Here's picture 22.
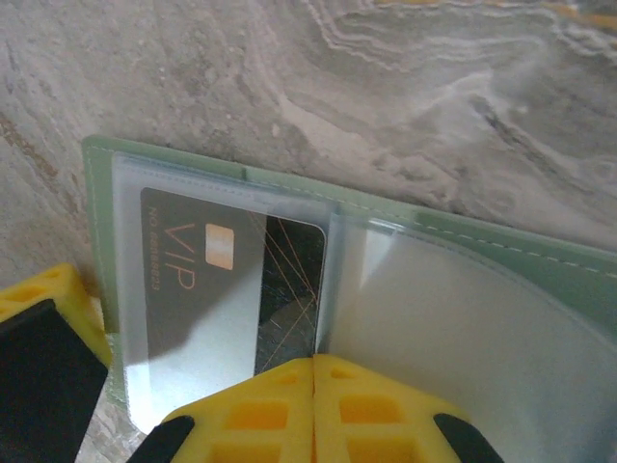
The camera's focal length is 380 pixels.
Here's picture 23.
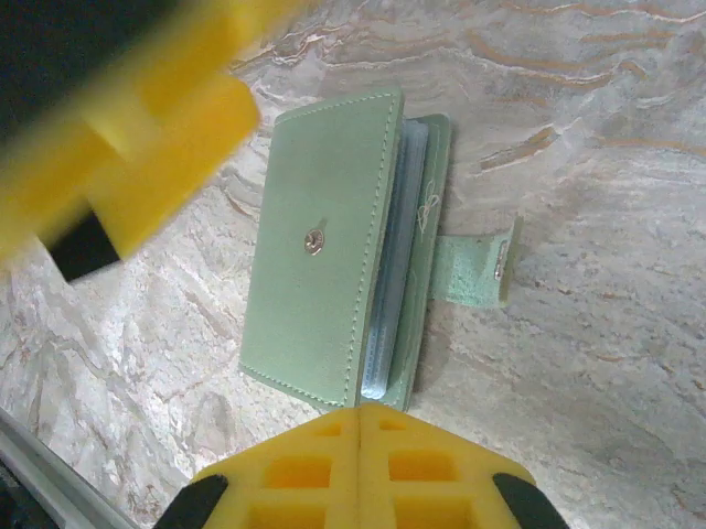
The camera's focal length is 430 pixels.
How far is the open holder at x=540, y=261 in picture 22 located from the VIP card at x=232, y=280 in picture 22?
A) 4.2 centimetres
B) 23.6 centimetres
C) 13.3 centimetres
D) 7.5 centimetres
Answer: D
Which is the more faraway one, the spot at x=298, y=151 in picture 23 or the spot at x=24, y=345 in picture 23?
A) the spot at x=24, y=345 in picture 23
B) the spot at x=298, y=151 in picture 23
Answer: A
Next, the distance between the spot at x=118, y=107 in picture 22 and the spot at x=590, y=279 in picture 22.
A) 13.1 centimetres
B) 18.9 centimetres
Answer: A
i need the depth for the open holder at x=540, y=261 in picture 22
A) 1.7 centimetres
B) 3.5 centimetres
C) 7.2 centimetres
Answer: C
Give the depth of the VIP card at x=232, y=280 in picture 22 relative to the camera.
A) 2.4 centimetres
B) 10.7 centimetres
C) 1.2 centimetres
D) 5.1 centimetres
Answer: B
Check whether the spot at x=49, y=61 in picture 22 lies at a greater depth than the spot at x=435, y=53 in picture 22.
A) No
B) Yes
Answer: B
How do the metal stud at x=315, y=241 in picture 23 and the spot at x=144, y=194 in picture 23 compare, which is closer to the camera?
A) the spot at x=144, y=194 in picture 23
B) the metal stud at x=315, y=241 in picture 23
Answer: A
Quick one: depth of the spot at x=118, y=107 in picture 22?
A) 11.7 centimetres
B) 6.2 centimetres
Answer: A
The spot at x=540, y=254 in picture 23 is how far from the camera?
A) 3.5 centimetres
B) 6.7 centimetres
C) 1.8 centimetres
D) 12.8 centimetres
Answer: D
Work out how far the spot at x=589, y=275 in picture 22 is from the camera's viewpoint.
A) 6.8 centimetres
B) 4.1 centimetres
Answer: A
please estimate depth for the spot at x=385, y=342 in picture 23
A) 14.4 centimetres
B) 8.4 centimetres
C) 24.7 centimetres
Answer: A
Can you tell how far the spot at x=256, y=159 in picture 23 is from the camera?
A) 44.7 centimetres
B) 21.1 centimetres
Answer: B
